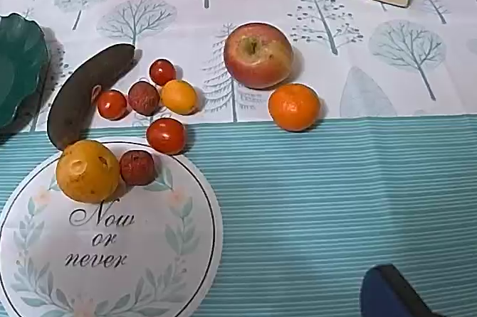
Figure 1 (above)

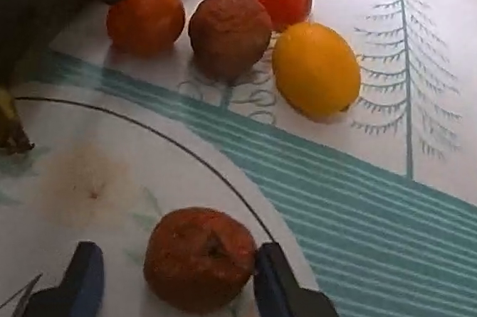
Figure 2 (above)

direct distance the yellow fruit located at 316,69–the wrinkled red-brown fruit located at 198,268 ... 3.3 in.
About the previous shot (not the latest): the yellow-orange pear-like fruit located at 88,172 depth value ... 13.5 in.
